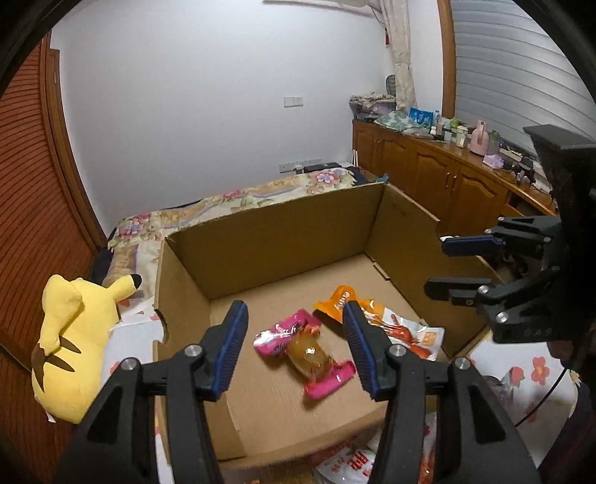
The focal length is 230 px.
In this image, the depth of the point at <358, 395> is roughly 21.4 centimetres.
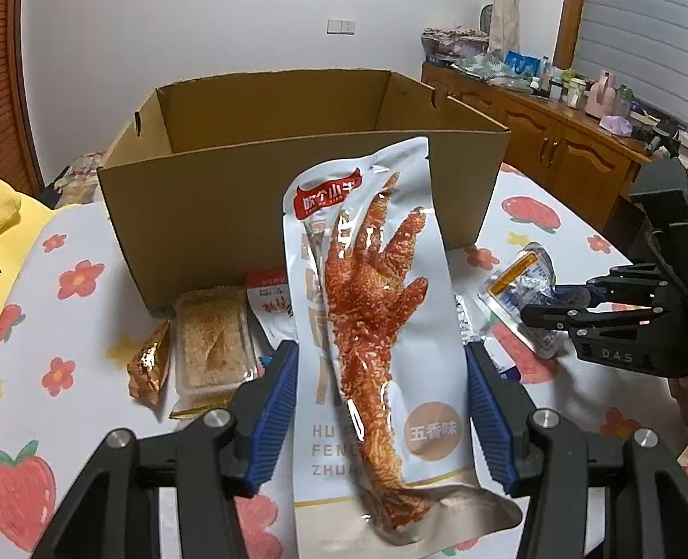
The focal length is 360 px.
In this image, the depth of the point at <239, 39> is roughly 156.5 centimetres.
